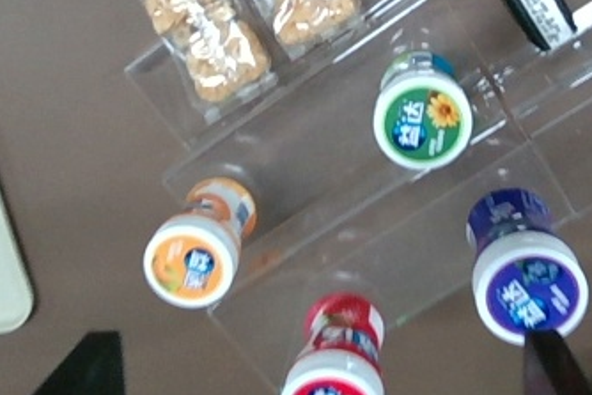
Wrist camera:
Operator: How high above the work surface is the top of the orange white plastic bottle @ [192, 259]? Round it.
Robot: Its top is 0.17 m up.
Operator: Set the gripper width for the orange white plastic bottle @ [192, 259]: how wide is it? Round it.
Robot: Looks like 0.05 m.
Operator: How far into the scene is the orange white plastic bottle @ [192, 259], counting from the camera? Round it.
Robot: Around 0.41 m.
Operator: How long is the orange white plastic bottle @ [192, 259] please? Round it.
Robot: 0.09 m, roughly.
